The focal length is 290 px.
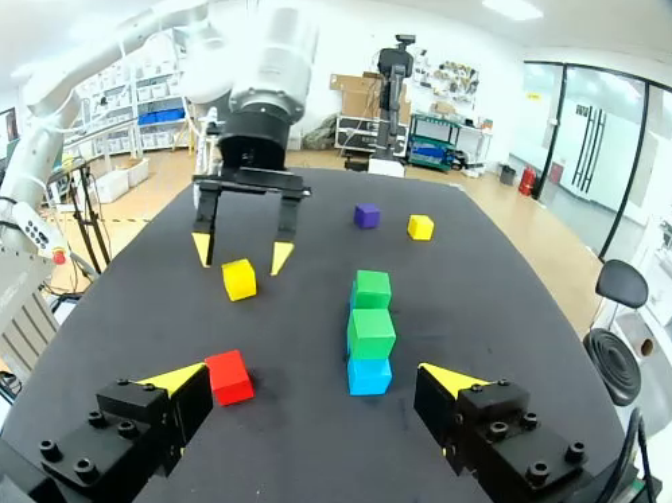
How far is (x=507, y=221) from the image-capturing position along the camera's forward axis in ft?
8.360

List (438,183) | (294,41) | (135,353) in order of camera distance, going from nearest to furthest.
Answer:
(135,353) → (294,41) → (438,183)

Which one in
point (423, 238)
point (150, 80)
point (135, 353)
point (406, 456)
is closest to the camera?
point (406, 456)

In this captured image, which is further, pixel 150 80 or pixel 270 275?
pixel 150 80

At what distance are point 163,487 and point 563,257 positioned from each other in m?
3.023

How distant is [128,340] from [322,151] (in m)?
4.039

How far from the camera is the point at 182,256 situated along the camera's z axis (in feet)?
1.157

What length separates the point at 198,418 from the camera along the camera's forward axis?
0.080 metres

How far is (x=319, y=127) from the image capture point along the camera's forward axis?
3.875m

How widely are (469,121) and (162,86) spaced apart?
4743mm

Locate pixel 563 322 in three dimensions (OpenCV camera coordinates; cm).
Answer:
(33.0, 9.4, 30.4)

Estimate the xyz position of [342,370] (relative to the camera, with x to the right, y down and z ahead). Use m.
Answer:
(0.006, 0.104, 0.235)

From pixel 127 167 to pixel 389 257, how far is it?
3333mm

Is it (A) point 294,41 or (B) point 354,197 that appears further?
(B) point 354,197

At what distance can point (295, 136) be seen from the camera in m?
3.932

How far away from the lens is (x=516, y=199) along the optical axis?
3229mm

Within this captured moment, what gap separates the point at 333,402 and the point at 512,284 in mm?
322

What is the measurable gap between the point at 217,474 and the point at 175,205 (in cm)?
48.0

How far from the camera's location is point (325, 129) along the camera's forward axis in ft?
12.769

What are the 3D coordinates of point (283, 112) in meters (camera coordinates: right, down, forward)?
(-0.054, -0.148, 0.273)

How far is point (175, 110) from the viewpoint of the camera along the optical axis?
3.467 m

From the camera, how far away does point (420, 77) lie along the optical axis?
3.578 metres

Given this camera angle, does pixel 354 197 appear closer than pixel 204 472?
No
